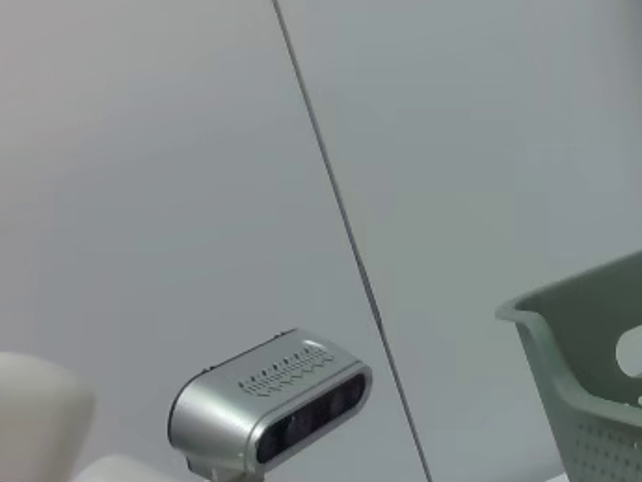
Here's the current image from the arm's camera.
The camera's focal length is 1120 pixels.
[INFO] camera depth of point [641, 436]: 42.6cm.
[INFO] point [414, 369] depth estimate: 87.7cm.
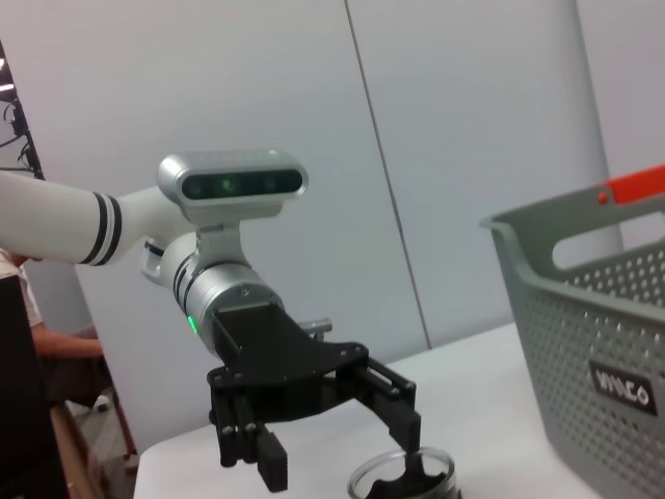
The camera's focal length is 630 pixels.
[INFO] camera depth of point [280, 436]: 67.2cm.
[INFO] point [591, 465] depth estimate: 43.0cm.
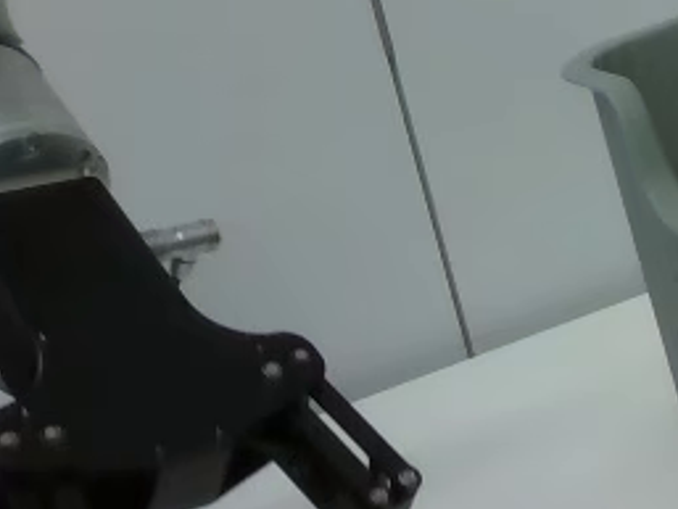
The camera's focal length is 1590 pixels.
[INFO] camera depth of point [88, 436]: 40.6cm.
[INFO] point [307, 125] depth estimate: 82.4cm.
